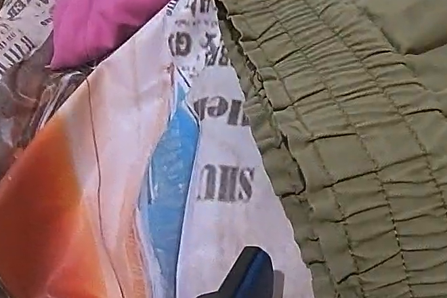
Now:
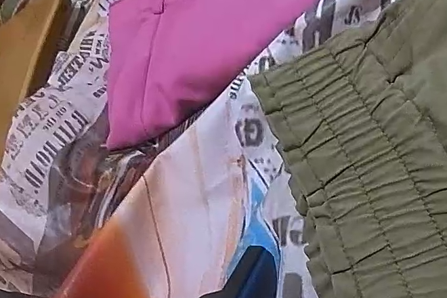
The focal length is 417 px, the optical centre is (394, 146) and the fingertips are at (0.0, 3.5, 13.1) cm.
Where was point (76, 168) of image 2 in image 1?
[22, 84]
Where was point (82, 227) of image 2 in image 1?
[23, 140]
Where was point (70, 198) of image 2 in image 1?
[14, 112]
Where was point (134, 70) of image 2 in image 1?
[80, 2]
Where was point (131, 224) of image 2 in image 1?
[71, 122]
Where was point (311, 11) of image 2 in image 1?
out of view
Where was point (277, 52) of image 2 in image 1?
out of view
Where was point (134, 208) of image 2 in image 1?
[75, 109]
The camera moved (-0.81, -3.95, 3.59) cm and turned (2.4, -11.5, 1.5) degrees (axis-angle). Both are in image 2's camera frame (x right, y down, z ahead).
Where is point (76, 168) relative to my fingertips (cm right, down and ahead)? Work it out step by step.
In image 1: (22, 84)
Lens distortion: too large to triangulate
Depth by eye ≈ 20.4 cm
Right of the camera ≈ -19.9 cm
Down from the camera ≈ 1.3 cm
From the fingertips = (right, down, depth) − fingertips = (-19.9, 1.3, 20.4) − (0.0, 3.5, 13.1) = (-19.9, -2.2, 7.3) cm
Between the fingers? no
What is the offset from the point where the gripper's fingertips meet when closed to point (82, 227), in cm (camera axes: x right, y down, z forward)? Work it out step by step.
In image 1: (23, 140)
Lens distortion: too large to triangulate
Depth by eye ≈ 20.0 cm
Right of the camera ≈ -19.2 cm
Down from the camera ≈ 5.0 cm
From the fingertips = (right, down, depth) − fingertips = (-19.2, 5.0, 20.0) − (0.0, 3.5, 13.1) = (-19.2, 1.5, 6.9) cm
Between the fingers? no
